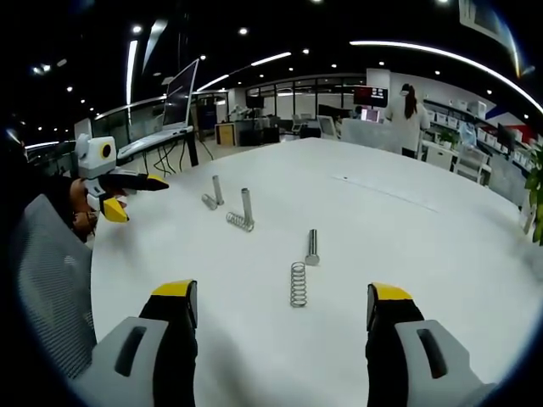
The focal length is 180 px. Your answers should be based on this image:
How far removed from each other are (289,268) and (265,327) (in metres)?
0.08

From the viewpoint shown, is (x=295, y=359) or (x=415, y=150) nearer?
(x=295, y=359)

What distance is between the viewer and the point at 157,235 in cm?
25.7

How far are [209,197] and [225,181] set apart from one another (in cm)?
11.3

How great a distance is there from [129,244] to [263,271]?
247 mm

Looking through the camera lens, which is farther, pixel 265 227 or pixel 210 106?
pixel 210 106

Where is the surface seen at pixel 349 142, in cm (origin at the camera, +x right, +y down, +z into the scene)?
(47.6, -43.5, 108.1)

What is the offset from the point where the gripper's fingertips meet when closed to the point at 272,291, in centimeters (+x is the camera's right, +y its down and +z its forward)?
(-1.0, 2.7, 4.9)

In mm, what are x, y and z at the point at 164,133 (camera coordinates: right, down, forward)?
(-410, -263, 509)

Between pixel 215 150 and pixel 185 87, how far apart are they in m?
4.77

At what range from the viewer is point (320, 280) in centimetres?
18.4

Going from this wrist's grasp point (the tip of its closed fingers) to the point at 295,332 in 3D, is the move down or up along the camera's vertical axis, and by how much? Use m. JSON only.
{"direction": "down", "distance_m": 0.051}

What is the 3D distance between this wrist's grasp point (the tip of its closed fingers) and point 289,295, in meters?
0.05

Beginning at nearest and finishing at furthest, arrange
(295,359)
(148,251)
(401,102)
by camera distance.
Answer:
(295,359) < (148,251) < (401,102)

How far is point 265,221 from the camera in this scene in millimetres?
289

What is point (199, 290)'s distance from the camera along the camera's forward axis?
17.2cm

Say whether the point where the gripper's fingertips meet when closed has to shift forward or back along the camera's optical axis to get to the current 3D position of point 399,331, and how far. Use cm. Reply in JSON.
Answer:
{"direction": "back", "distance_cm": 7.7}

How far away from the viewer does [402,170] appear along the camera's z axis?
0.54 metres

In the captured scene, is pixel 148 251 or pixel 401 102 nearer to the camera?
pixel 148 251

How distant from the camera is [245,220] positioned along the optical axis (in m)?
0.28

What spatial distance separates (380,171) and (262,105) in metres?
5.20

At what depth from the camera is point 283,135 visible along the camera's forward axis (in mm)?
5751

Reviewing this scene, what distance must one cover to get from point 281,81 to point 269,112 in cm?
129.6

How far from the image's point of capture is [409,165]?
0.61m

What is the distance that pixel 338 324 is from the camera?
13.5 centimetres

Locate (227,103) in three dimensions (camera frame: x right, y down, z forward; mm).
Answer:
(-1865, -3818, 5614)

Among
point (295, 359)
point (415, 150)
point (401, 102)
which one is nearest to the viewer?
point (295, 359)
